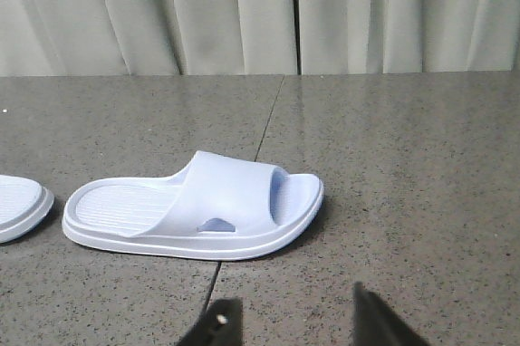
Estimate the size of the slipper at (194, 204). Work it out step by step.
Actual size ≈ 22.7 cm
Edge pixels: (73, 194), (315, 215)
Apparent size = √((315 - 73)² + (215 - 194)²) = 243 px
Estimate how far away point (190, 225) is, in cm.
36.9
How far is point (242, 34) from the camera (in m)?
0.692
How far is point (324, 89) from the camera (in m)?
0.660
